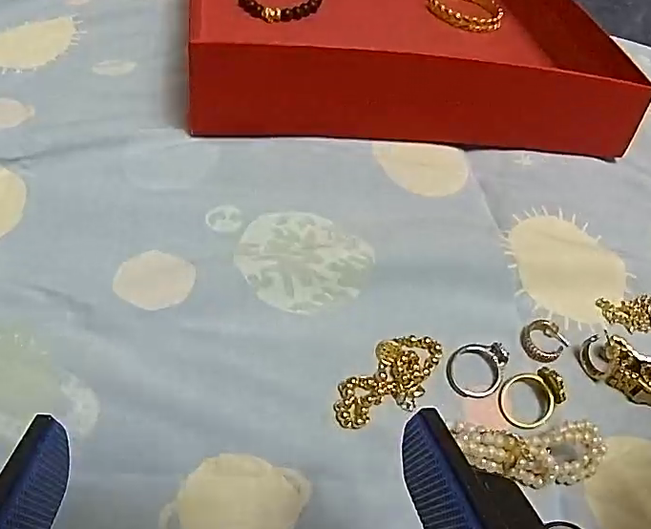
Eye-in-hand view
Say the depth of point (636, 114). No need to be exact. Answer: 28 cm
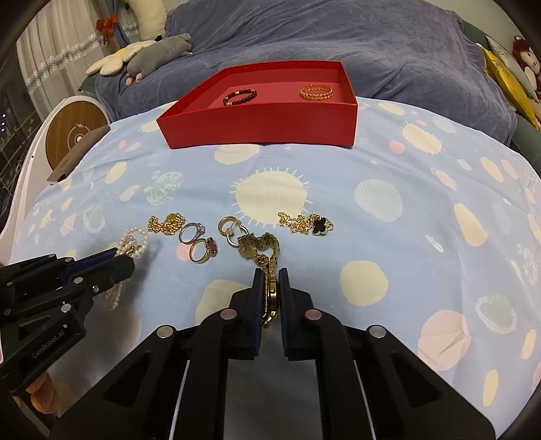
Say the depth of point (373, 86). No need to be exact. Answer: 55 cm
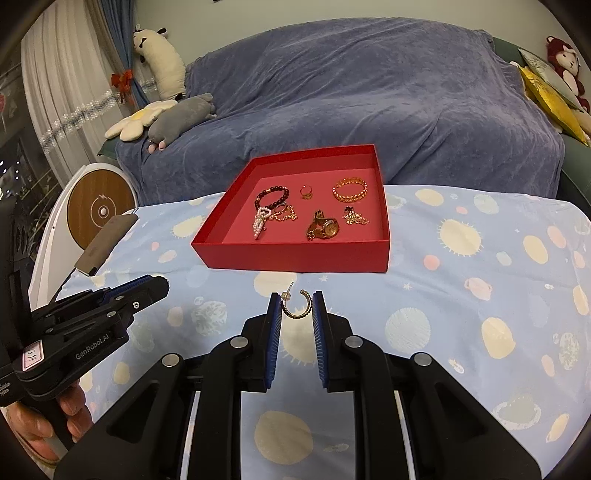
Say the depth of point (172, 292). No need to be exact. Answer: 28 cm
